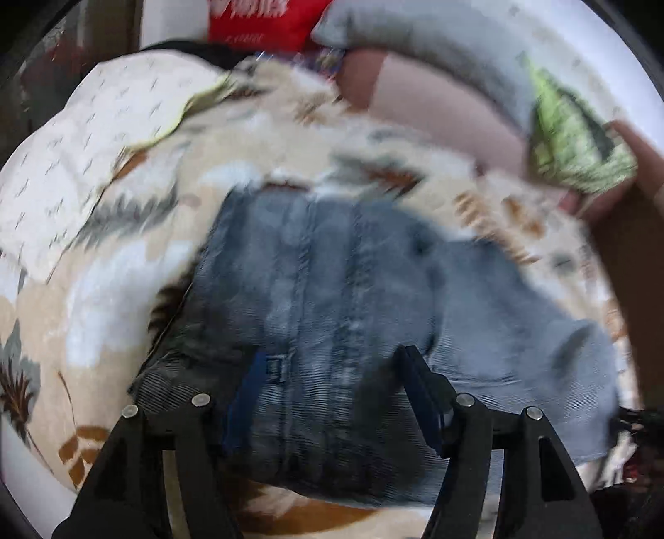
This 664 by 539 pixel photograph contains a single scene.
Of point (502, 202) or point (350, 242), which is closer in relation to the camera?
point (350, 242)

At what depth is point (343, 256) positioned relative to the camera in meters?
0.151

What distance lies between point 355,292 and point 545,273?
13.57 inches

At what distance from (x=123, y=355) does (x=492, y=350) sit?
245mm

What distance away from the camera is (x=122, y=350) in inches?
4.55

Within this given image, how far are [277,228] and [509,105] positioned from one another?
0.648 metres

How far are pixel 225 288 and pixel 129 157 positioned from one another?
260 mm

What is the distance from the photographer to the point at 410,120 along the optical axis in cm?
48.0

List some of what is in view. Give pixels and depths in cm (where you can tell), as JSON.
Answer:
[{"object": "pants", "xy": [332, 290], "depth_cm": 13.9}, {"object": "red bag", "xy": [248, 20]}, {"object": "blanket", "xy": [103, 290]}]

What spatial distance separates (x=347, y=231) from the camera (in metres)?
0.162

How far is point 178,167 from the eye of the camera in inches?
7.08

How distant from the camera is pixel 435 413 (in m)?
0.071

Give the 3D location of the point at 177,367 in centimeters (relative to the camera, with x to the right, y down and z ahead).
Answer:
(-7.6, 4.0, 10.5)

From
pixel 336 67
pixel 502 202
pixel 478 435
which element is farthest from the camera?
pixel 336 67

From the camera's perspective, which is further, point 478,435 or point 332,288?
point 332,288

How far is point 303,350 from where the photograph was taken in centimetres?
12.1

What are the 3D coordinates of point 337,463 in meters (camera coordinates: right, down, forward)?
(0.003, 0.081, 0.096)

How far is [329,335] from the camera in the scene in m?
0.126
